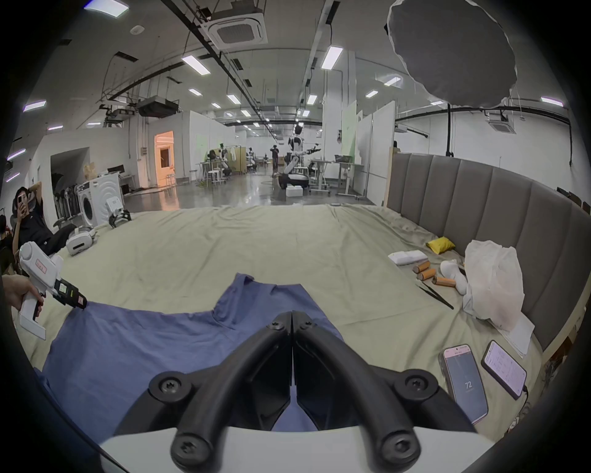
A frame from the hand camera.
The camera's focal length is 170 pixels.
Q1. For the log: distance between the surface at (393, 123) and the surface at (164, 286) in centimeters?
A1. 289

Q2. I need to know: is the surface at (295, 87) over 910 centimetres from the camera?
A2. No

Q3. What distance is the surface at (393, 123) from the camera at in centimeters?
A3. 190

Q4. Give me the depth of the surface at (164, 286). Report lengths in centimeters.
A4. 33

